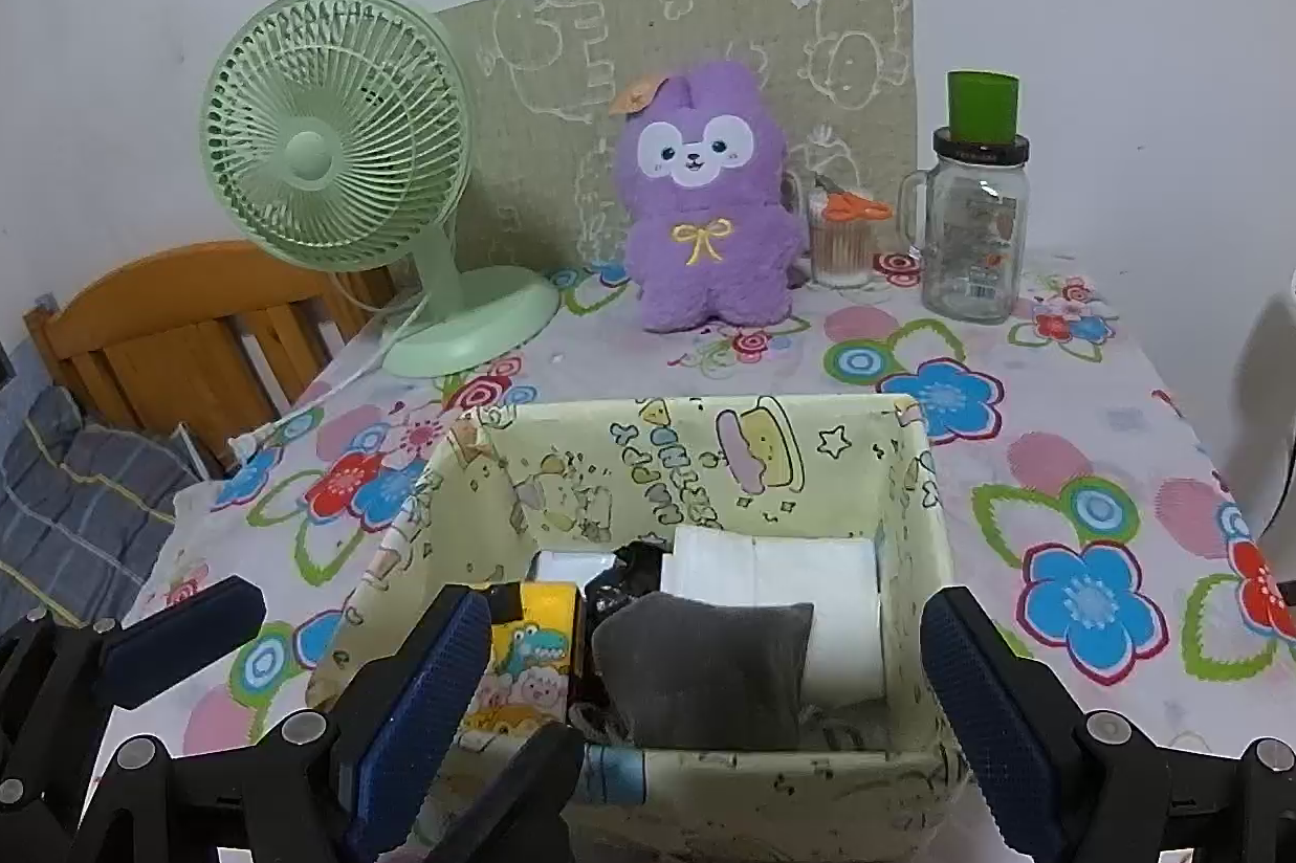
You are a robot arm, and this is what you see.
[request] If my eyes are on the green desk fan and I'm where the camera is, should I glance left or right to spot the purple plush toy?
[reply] Right
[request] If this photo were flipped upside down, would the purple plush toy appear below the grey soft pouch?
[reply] Yes
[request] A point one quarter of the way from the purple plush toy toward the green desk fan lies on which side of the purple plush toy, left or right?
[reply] Left
